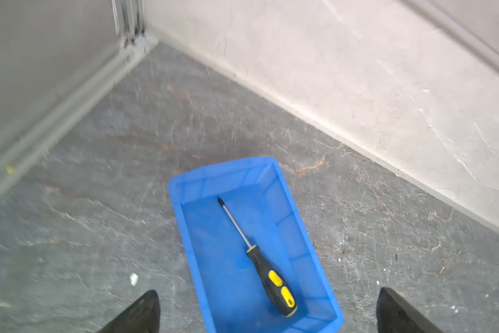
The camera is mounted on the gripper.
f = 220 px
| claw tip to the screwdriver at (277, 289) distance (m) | 0.179 |
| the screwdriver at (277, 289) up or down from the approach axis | down |
